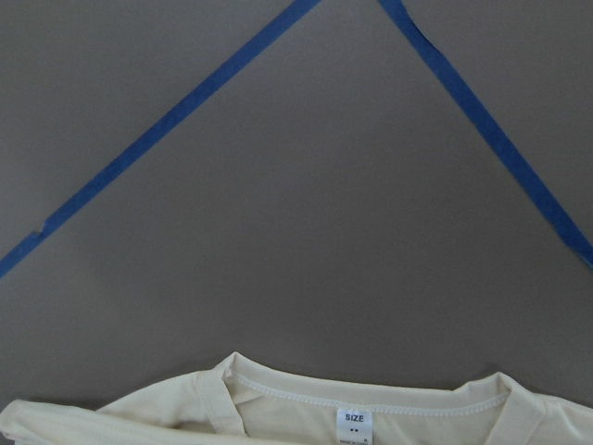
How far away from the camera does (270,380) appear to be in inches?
10.32

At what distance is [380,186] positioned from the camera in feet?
0.801

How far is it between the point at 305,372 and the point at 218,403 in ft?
0.196

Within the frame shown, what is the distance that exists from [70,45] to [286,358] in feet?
0.799

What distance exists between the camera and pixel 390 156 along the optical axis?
24.2cm

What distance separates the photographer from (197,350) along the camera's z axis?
0.271m

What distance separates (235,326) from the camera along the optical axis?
26.6 centimetres

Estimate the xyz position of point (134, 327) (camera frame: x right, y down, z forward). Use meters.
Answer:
(-0.106, 0.070, 0.279)

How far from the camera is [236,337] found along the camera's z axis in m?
0.266

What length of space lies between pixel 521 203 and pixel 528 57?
0.077 metres

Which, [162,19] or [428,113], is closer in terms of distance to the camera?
[428,113]

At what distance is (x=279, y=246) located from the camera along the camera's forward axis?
258 millimetres

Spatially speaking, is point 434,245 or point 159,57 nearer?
point 434,245

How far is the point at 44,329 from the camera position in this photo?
0.293 metres

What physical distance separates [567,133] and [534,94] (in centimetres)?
2.7

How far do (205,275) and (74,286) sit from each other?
0.307ft

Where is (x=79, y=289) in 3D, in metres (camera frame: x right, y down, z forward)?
(-0.146, 0.046, 0.286)

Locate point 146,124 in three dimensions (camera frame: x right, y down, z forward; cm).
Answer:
(-9.5, -6.1, 27.1)

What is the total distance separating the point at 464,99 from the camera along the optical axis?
0.233 metres

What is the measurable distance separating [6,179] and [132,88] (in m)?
0.110
